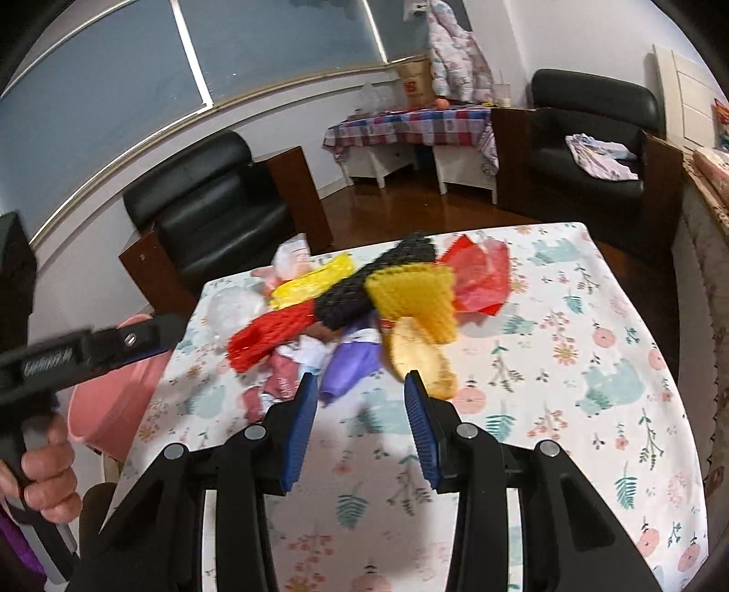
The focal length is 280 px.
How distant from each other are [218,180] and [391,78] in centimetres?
177.5

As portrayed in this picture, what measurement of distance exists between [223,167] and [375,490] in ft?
5.466

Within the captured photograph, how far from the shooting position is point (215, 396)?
23.3 cm

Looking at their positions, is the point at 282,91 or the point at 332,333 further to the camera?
the point at 282,91

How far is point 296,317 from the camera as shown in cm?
18.9

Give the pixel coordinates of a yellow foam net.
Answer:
[415,291]

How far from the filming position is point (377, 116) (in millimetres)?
1463

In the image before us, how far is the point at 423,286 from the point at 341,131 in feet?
6.636

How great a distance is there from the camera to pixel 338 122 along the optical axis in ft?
5.987

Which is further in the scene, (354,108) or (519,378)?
(354,108)

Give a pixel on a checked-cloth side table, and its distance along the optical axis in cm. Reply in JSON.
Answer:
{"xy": [410, 127], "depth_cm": 133.4}

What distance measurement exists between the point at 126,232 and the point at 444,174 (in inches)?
76.96

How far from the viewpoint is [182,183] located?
3.875 feet

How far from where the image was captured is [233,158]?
1.308 m

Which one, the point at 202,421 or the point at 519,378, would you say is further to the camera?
the point at 202,421

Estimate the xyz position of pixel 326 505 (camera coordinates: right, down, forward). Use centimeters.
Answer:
(-2.3, 12.3, 14.4)

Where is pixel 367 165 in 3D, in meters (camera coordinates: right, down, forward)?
(0.036, -1.040, 1.847)

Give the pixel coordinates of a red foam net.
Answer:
[269, 332]

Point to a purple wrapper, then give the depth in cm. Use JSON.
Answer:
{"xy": [351, 364], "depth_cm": 19.0}

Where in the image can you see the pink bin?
(114,396)

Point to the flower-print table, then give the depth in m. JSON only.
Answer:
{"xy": [592, 364], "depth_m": 0.155}

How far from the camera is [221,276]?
105.2 cm

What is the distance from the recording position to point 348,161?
6.399 feet
